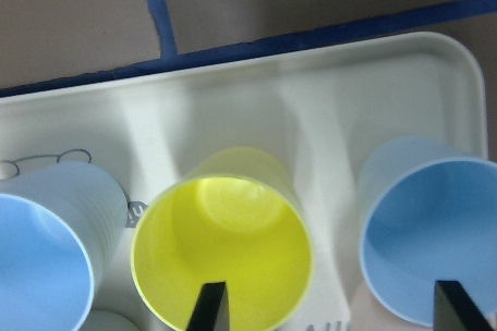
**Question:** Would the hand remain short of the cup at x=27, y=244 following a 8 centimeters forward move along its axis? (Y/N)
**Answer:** Y.

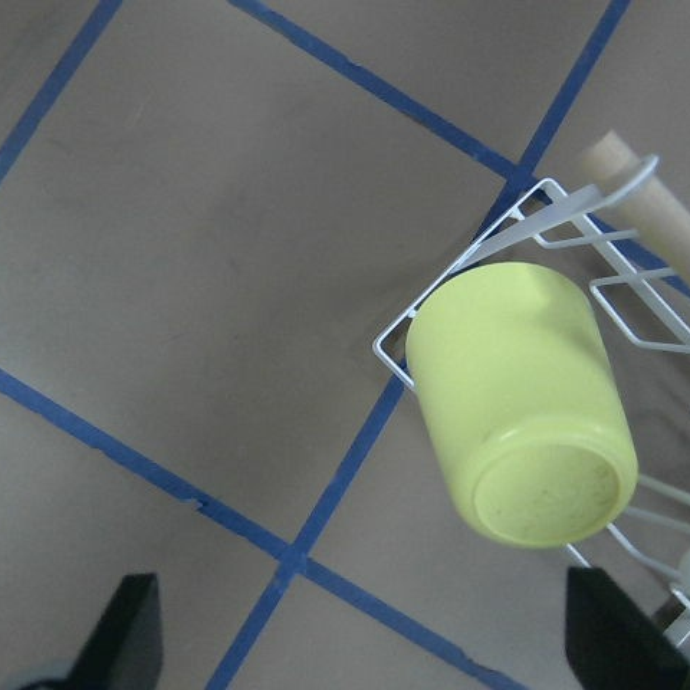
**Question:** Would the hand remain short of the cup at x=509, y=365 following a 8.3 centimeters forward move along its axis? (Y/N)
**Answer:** N.

